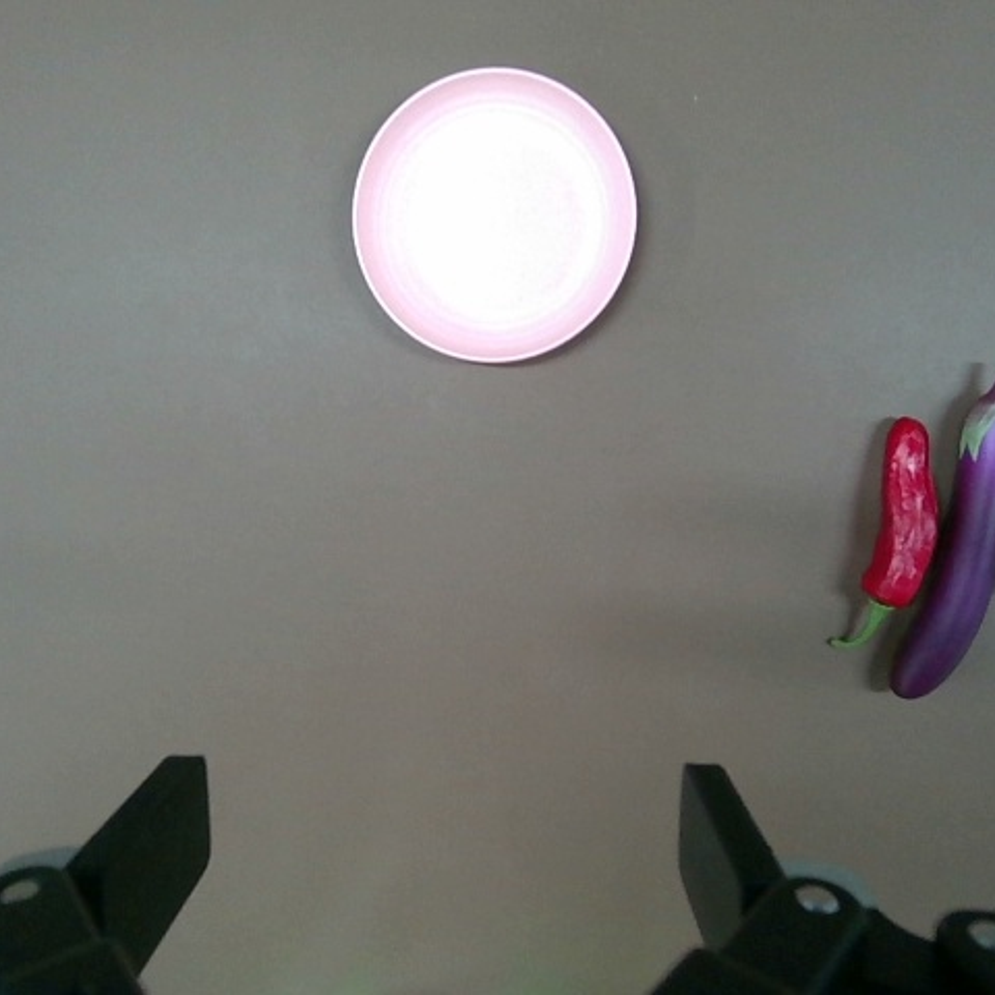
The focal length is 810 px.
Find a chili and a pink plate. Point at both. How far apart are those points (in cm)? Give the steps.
Chili: at (911, 508), depth ≈ 56.4 cm
Pink plate: at (496, 195), depth ≈ 56.9 cm
Gap across the image ≈ 36.7 cm
Depth gap = 56.9 − 56.4 = 0.5 cm
Straight-line distance = √(gap across the image² + depth gap²) = √(36.7² + 0.5²) = 36.7 cm
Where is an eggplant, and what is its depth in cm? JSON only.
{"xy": [975, 537], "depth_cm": 56.0}
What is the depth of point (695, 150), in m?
0.566
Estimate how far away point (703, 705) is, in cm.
62.4
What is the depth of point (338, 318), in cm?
59.7
